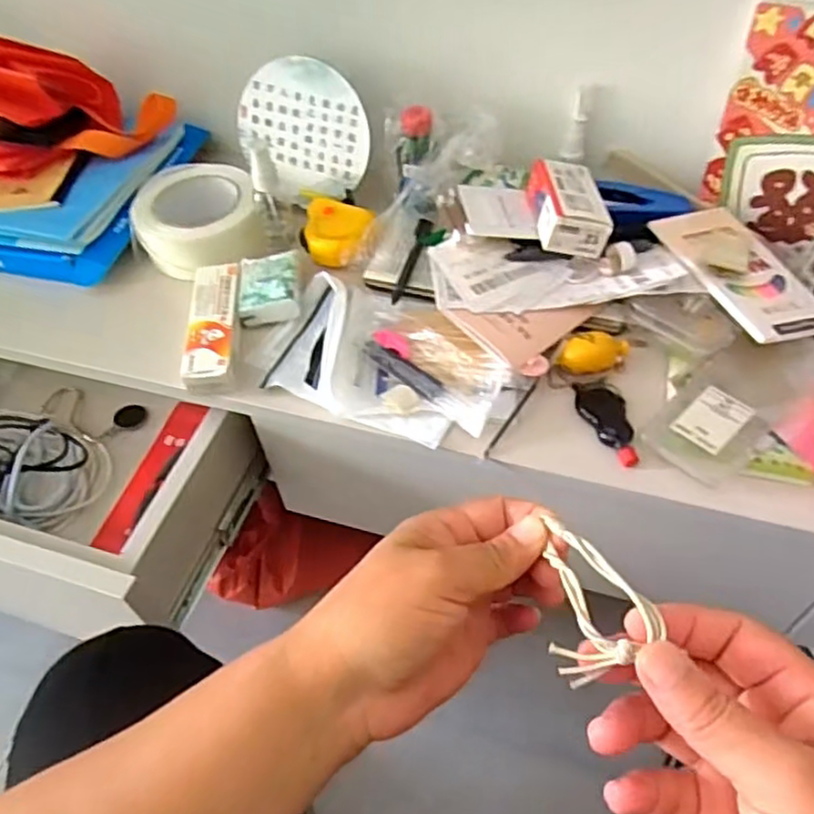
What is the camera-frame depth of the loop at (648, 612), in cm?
26.9
